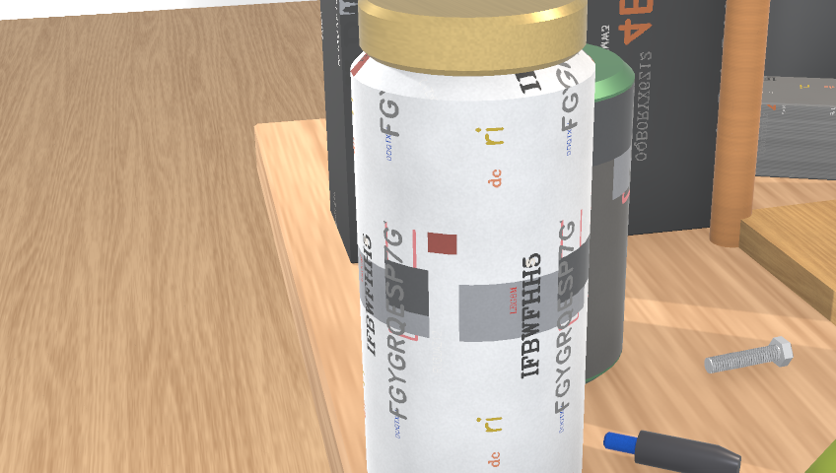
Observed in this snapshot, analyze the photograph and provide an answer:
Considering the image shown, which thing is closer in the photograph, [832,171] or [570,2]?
[570,2]

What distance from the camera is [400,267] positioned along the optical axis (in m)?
0.35

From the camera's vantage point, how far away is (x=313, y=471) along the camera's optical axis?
1.97m

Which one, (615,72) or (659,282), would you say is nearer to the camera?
(615,72)

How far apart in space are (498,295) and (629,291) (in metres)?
0.19

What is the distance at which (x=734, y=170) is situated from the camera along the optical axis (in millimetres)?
556

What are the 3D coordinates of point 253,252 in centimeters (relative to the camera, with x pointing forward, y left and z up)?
(274.2, 34.3, -3.4)

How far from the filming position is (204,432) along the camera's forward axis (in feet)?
6.84

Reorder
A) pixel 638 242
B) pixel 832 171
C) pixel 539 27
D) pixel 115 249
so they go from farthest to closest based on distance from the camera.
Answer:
1. pixel 115 249
2. pixel 832 171
3. pixel 638 242
4. pixel 539 27

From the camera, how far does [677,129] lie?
568 mm

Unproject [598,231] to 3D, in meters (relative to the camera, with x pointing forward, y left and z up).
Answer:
(0.435, -0.060, 0.002)

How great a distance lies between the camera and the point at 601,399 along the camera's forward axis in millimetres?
452

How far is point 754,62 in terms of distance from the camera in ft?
1.76

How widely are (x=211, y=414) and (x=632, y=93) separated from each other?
178.2 cm

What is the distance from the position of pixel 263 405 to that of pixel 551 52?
6.160 feet

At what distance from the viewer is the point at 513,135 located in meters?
0.33

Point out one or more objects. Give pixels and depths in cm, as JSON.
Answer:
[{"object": "jar", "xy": [473, 233], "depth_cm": 34.1}]

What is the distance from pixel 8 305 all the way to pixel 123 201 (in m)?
0.56
